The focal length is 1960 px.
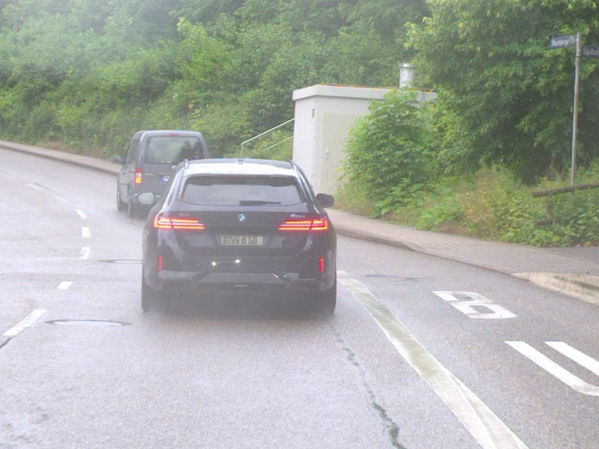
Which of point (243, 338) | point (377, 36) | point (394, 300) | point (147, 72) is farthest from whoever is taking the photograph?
point (147, 72)

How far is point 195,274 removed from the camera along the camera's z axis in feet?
58.8

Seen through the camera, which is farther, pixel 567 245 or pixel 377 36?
pixel 377 36

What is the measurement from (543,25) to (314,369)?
22723 mm

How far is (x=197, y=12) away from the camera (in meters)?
73.9

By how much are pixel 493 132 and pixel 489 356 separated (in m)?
21.7

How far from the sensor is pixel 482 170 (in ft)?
123

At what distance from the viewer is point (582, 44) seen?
3336cm

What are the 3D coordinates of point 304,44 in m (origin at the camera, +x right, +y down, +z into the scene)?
(0.13, -5.23, 57.13)

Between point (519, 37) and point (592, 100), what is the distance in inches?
139

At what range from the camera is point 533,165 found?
3869 cm

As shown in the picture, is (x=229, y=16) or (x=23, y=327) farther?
(x=229, y=16)

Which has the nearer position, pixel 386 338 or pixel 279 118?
pixel 386 338

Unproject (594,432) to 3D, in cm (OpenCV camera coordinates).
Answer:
(173, 121, 1147)

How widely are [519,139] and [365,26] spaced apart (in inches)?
882

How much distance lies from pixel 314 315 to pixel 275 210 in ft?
3.35

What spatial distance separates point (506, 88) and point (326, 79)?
19.3m

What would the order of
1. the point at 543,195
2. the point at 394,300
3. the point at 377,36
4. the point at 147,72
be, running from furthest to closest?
the point at 147,72 > the point at 377,36 > the point at 543,195 > the point at 394,300

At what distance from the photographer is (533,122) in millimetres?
37321

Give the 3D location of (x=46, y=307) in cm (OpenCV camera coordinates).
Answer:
(-258, 84, 1997)

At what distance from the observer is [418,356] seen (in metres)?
15.6

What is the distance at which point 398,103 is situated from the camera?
48505 mm

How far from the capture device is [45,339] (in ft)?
54.0
